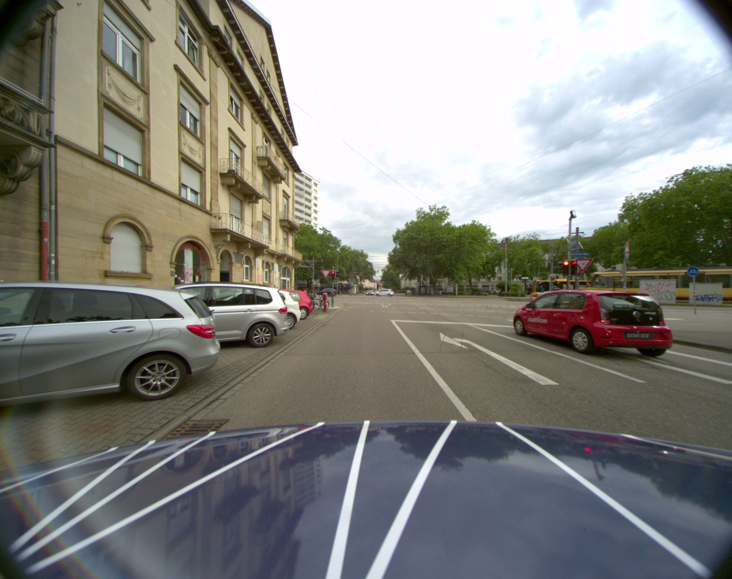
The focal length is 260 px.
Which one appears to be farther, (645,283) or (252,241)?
(645,283)

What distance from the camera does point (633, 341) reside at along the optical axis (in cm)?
524

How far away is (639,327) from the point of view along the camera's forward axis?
5227 mm

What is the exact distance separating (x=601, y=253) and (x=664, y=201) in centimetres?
2506

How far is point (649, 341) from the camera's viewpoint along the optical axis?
5183 mm

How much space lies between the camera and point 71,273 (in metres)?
7.64

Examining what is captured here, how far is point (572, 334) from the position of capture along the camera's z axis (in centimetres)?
603

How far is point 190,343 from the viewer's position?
3.66 meters

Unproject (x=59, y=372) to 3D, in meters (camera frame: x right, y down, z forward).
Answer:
(-3.51, 0.92, 2.93)

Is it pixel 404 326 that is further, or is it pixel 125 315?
pixel 404 326

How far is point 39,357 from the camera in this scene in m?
2.85

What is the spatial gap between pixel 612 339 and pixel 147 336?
8.15 metres

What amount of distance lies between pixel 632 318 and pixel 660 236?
191ft

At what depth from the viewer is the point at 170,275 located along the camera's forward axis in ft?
37.3

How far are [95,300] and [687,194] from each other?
63903mm

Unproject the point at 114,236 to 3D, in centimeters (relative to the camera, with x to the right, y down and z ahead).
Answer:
(-898, -198, 912)

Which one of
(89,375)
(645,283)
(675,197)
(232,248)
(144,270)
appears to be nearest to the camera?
(89,375)

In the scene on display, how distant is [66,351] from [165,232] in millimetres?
10342

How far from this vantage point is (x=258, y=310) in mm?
6546

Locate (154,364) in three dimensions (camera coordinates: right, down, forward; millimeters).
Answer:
(-2806, 951, 3394)

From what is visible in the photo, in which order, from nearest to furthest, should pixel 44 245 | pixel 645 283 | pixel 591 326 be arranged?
pixel 591 326 → pixel 44 245 → pixel 645 283

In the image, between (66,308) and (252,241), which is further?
(252,241)

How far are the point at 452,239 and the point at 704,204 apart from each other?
34.6m
